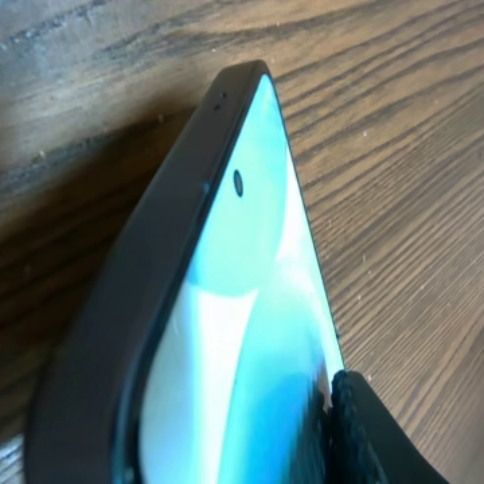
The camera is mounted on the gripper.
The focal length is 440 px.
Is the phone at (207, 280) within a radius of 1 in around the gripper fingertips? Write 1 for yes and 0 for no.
0
